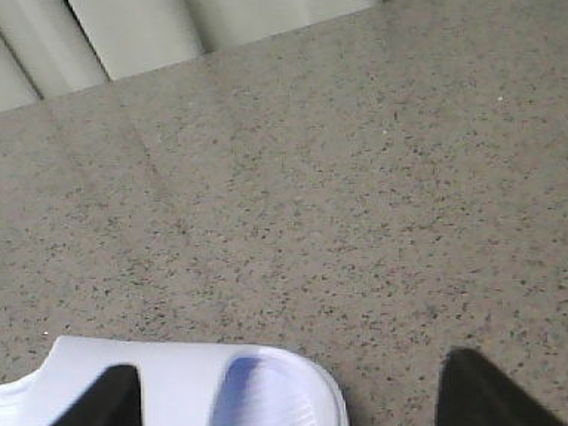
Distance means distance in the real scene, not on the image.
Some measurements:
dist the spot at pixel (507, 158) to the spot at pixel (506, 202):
39 millimeters
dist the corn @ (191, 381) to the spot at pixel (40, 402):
corn not visible
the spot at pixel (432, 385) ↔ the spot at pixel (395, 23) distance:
366 millimeters
